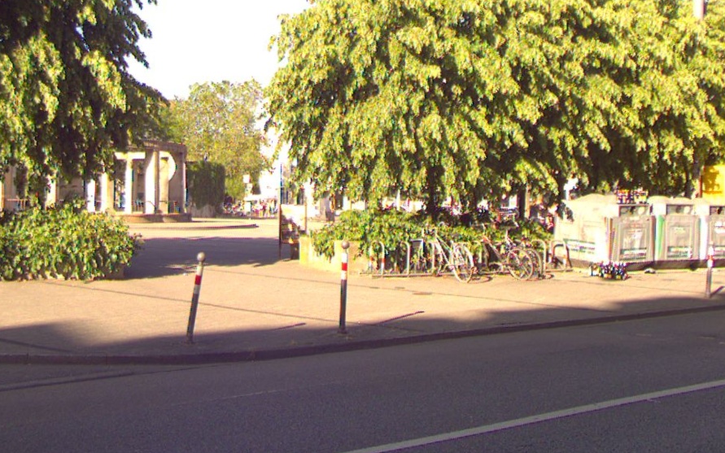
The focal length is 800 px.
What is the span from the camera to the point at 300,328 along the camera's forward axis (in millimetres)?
9542

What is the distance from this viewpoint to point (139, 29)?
14138 mm

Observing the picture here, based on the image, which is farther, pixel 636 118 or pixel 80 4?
pixel 636 118

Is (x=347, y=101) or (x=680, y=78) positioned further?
(x=680, y=78)

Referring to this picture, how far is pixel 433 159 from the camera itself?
16496 millimetres

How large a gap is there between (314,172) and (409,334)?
8.15 meters

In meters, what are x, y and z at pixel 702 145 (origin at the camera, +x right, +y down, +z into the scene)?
(8.94, -2.10, 23.12)

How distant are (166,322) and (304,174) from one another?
8.90 meters

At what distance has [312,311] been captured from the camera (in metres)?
10.9

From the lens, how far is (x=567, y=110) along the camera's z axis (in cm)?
1856

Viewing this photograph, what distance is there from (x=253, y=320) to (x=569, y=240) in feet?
34.0

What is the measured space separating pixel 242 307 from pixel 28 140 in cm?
537

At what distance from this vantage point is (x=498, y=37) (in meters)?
17.1

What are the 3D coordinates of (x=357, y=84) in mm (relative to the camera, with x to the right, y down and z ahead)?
(-149, -3014, 17688)

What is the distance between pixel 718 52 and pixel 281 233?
12.7 metres

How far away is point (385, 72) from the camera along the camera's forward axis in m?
15.7

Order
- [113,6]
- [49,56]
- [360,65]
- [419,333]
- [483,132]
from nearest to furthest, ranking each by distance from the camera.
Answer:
[419,333]
[49,56]
[113,6]
[360,65]
[483,132]

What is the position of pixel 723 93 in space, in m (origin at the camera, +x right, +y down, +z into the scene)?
(8.90, -3.26, 21.66)

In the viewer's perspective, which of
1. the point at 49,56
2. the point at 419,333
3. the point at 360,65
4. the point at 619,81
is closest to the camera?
the point at 419,333

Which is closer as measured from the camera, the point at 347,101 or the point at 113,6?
the point at 113,6

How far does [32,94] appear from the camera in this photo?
40.6ft

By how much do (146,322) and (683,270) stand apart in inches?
505

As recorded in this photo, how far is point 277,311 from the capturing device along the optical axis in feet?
35.0
